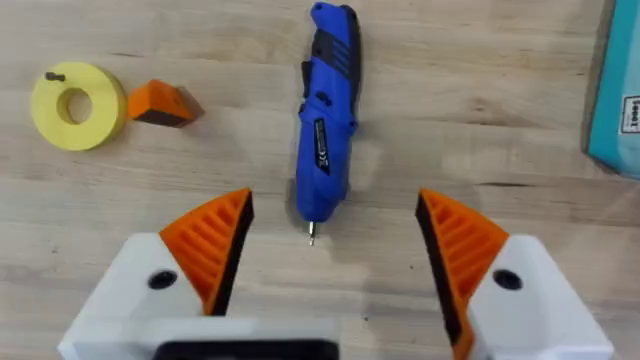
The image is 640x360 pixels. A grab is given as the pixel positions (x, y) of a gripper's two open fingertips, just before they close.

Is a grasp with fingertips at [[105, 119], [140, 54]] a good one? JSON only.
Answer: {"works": false, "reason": "misses"}

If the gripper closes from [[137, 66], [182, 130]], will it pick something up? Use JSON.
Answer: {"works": true}

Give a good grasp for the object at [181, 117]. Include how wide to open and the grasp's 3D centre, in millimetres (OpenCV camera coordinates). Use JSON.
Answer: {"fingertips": [[120, 128], [185, 80]], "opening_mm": 71, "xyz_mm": [-149, -61, 317]}

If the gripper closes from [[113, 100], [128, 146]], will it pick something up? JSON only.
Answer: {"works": false, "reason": "finger_hits_object"}

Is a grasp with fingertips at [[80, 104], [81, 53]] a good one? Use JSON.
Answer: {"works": true}

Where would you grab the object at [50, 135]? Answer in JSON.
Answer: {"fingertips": [[56, 150], [79, 107]]}

